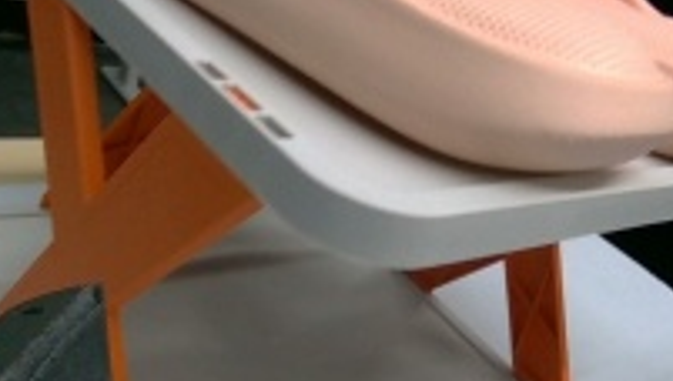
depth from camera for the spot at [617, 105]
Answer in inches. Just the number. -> 6.2
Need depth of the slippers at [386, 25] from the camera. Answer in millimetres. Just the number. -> 166
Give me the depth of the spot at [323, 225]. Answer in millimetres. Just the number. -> 137
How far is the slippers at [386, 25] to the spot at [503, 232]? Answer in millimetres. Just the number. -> 53
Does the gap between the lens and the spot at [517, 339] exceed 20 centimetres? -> Yes.
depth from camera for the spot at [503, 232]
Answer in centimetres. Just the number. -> 15.5
